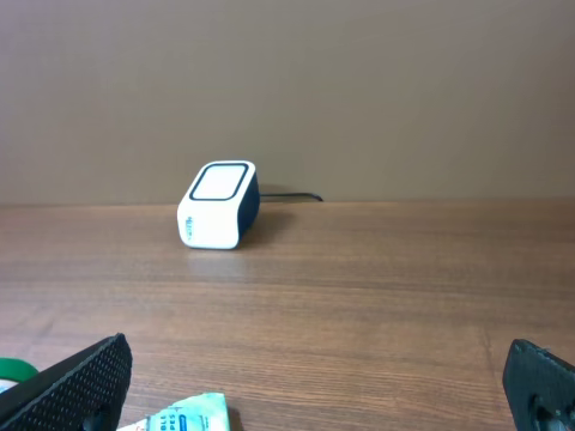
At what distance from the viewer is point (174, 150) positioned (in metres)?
0.67

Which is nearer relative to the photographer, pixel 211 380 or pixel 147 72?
pixel 211 380

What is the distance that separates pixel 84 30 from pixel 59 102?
13.6cm

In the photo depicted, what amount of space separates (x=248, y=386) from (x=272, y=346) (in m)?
0.05

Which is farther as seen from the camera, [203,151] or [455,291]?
[203,151]

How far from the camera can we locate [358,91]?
0.55 m

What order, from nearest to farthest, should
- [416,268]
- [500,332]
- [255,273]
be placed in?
[500,332]
[416,268]
[255,273]

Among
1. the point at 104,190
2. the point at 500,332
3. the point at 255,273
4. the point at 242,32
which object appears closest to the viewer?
the point at 500,332

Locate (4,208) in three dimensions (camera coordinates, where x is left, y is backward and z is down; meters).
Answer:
(0.556, -0.805, -0.013)

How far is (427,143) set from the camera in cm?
56.1

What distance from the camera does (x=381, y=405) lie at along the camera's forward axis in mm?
285

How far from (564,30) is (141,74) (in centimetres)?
59.5

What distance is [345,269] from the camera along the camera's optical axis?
0.45 m

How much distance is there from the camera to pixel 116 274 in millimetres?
517

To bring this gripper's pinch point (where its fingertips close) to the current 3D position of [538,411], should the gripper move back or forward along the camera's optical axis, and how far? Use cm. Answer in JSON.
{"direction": "back", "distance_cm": 1.7}

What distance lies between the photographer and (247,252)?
0.52 meters

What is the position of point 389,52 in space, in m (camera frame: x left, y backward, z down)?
(-0.140, -0.518, -0.223)

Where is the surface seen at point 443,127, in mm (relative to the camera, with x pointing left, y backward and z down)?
(-227, -545, -127)

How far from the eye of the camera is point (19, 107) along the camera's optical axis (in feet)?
2.29

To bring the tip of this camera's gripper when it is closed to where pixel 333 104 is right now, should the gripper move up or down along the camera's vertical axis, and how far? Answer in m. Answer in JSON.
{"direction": "up", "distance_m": 0.198}

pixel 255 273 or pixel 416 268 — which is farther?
pixel 255 273

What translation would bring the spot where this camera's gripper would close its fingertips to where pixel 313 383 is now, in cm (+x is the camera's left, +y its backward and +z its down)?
(-1.4, -21.8, 10.2)

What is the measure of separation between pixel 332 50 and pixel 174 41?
23.4 centimetres

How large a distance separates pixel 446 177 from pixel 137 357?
1.556ft

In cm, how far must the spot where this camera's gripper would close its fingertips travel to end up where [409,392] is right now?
23.8

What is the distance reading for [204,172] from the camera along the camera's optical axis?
58.3 centimetres

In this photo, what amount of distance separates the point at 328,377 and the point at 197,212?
0.965 ft
